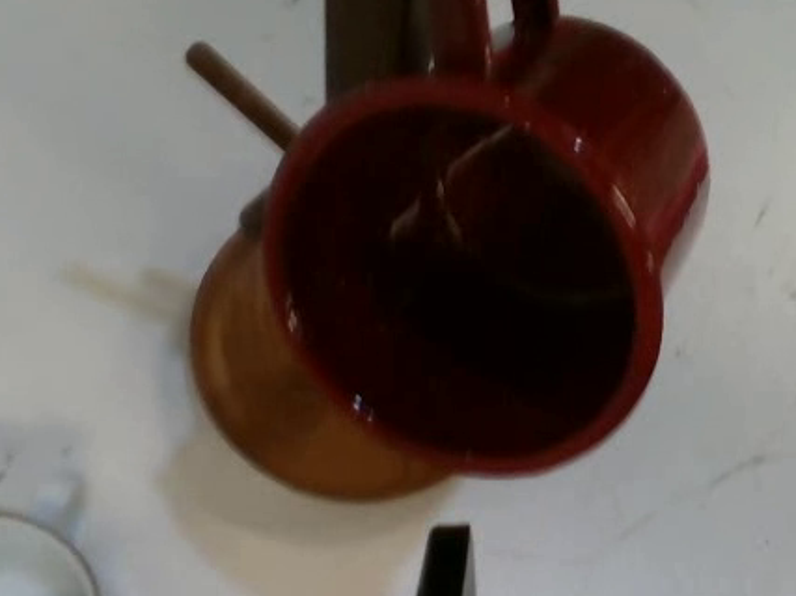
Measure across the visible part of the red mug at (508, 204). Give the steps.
Real span ≈ 11.9 cm
Edges: (365, 423), (620, 33)
Apparent span = sqrt((620 - 365)^2 + (423 - 33)^2) = 466 px
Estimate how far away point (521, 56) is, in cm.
26.5
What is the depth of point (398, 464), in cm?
48.8
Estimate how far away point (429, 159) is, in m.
0.322
